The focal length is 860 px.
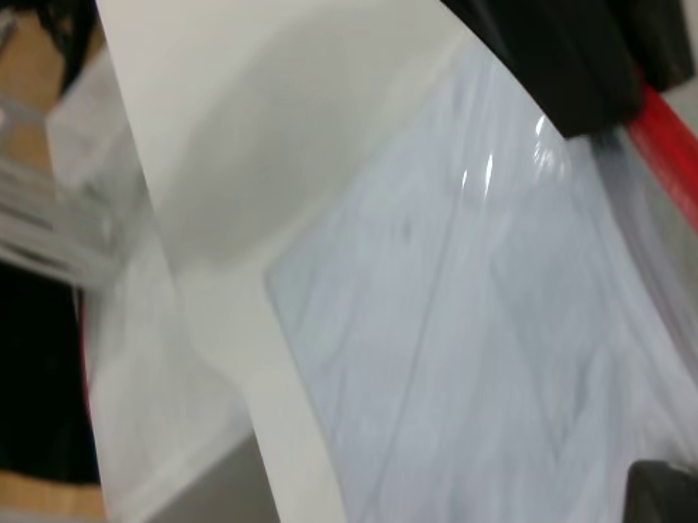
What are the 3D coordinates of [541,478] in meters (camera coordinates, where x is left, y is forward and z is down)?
(-0.063, 0.279, 0.071)

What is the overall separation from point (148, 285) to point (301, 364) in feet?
2.32

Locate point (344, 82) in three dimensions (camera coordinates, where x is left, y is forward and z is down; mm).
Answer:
(2, 425, -87)

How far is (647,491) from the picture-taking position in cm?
11.2

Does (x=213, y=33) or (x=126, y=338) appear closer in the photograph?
(x=213, y=33)

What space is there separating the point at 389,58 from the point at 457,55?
4.5 cm

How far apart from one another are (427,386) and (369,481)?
0.146 feet

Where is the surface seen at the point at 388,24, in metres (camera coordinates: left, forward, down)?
(-0.019, 0.416, -0.113)

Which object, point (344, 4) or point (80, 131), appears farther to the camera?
point (80, 131)

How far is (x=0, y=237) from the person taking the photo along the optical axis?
107.9 cm

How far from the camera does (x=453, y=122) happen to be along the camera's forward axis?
357mm

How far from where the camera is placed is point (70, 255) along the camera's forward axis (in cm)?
111.6

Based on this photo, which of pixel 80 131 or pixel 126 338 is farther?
pixel 80 131

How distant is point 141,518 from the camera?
36.41 inches

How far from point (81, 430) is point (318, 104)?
79.8cm

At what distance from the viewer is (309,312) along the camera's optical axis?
0.39 meters

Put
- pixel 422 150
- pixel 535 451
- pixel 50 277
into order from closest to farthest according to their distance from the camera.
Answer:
1. pixel 535 451
2. pixel 422 150
3. pixel 50 277

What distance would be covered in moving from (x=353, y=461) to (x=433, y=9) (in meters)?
0.20

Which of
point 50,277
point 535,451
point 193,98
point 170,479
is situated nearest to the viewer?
point 535,451

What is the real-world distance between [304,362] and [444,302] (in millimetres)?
80

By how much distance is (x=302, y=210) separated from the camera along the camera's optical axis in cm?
41.7

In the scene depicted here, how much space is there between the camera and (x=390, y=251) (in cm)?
36.2

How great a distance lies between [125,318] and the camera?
3.488ft
